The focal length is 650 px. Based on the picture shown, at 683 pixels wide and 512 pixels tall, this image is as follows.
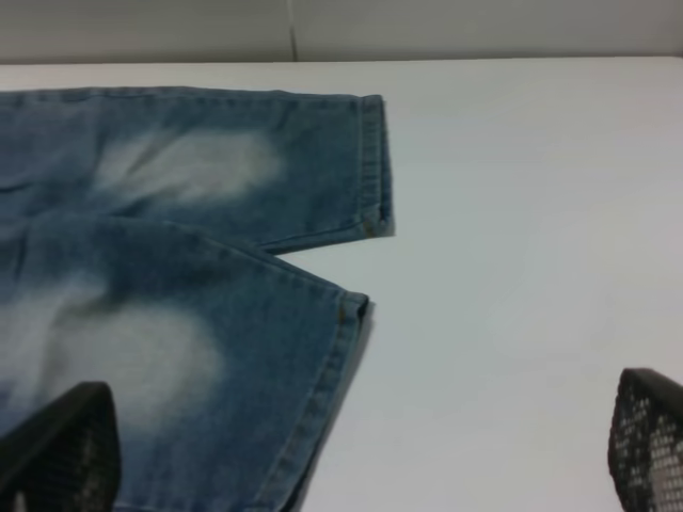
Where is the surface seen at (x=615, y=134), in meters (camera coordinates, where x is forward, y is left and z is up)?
(0.577, -0.238, 0.107)

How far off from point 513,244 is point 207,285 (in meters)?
0.23

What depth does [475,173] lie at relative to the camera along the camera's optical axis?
21.59 inches

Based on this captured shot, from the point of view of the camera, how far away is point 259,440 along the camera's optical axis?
39.0cm

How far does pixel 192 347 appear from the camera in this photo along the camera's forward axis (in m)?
0.44

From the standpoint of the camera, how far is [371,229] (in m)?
0.51

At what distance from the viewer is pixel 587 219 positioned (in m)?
0.51

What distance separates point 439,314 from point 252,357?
13.1 centimetres

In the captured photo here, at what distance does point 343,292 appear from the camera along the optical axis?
460 millimetres

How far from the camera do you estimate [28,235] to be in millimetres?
478

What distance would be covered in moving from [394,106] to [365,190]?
0.12 meters

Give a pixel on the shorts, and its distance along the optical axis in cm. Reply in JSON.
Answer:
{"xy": [183, 268], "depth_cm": 47.3}

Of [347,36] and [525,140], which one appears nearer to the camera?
[525,140]

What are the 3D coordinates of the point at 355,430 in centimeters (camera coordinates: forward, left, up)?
(39.2, -0.7, -10.5)

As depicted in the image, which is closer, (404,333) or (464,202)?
(404,333)

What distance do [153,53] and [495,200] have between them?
398 millimetres

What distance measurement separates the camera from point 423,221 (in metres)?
0.51

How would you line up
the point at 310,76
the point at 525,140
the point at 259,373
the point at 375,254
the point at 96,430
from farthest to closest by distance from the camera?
the point at 310,76 → the point at 525,140 → the point at 375,254 → the point at 259,373 → the point at 96,430
